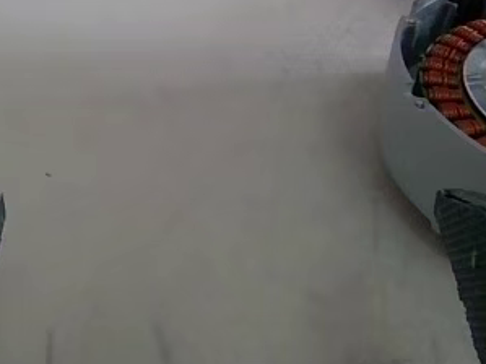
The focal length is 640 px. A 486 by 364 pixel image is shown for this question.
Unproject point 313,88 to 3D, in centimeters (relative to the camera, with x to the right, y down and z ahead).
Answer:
(1.6, -2.2, 15.2)

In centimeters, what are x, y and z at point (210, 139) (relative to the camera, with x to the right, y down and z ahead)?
(-0.7, -0.9, 13.7)

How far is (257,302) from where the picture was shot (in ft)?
0.363

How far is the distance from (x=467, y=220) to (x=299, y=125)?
0.182 ft

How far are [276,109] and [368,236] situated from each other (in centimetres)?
3.8

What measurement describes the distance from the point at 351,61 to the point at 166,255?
7.4 centimetres

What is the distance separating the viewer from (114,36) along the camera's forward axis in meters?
0.160

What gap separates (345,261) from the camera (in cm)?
11.9

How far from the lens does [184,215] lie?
0.122 metres

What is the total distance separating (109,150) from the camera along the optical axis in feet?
0.433

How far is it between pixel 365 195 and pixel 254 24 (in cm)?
6.0

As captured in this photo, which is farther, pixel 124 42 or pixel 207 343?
pixel 124 42

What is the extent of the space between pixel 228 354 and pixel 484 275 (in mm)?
39

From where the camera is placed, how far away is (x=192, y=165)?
13.1 centimetres

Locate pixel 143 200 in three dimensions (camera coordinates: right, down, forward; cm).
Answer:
(-1.9, 0.4, 12.3)

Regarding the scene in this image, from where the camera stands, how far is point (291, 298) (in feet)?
0.367

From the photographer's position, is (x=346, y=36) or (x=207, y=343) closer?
(x=207, y=343)

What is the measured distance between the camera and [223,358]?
0.102m

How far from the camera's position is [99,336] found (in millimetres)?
100
